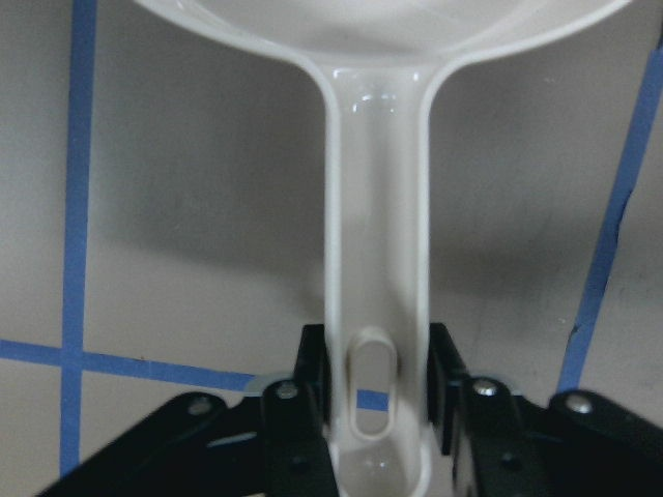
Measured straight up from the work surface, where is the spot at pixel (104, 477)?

Roughly 14.2 centimetres.

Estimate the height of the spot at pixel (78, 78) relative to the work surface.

Roughly 0.0 centimetres.

